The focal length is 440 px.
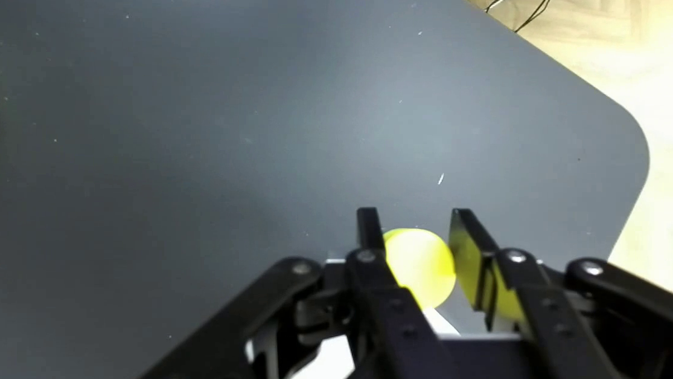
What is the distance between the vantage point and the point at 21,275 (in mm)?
334

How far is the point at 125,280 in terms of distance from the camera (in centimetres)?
34.3

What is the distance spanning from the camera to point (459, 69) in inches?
15.66

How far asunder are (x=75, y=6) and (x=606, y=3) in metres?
1.63

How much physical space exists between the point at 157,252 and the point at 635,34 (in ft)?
5.52

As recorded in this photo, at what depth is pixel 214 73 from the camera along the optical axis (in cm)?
36.9

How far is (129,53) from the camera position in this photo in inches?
14.24

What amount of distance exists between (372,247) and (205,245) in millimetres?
249

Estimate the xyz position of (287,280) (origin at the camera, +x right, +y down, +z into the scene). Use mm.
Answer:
(-13, 23, 114)

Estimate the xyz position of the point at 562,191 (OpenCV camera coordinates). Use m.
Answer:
(0.205, 0.002, 0.400)

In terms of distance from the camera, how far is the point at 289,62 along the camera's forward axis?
0.38 m

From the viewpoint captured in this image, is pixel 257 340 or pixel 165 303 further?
pixel 165 303

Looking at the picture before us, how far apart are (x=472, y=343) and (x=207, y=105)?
0.32m

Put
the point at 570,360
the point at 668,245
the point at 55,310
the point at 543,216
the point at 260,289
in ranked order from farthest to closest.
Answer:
the point at 668,245 > the point at 543,216 > the point at 55,310 > the point at 260,289 > the point at 570,360

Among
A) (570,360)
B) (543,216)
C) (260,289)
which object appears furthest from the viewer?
(543,216)

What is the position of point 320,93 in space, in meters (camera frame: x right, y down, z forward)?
(-0.014, -0.082, 0.379)

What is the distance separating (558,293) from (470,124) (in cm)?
31.1

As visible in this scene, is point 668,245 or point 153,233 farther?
point 668,245

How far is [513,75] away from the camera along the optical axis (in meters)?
0.40

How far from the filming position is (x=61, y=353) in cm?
33.2

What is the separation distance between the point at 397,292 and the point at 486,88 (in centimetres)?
34.2

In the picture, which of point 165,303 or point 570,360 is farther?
point 165,303

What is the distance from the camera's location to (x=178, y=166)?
1.172ft
